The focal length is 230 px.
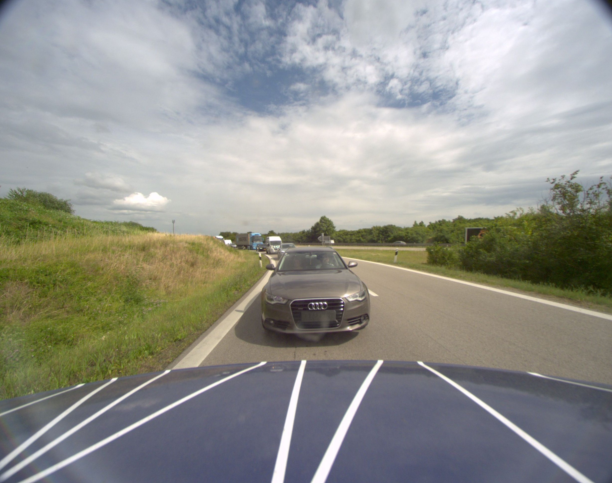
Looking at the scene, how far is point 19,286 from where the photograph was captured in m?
5.27

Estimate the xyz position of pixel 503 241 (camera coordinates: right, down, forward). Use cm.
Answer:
(1110, 3, 1286)

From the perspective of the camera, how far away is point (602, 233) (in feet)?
27.8

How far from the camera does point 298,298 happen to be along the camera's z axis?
344 centimetres

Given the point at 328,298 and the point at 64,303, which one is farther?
the point at 64,303

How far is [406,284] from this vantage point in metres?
8.69

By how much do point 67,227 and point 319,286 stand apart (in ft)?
60.5

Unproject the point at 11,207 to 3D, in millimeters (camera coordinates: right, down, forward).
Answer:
(-24181, -2826, 18463)

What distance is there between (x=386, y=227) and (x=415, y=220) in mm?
9653

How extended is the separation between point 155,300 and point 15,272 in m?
3.17

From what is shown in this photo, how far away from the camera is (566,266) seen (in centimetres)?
897

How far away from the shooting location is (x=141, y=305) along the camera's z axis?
21.7 feet

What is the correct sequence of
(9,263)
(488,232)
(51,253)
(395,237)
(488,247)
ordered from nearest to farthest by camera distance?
(9,263), (51,253), (488,247), (488,232), (395,237)

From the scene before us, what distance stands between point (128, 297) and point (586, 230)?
16550 mm

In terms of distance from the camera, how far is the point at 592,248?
30.2ft

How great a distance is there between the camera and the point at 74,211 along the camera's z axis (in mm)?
62914

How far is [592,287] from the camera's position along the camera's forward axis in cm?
905

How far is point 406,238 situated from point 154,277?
6815cm

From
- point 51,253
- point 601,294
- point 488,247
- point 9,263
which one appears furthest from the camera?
point 488,247

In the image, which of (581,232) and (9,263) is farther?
(581,232)

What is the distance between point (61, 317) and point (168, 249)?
30.1 ft

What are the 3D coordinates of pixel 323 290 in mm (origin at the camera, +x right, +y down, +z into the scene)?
(273, 787, 3610)
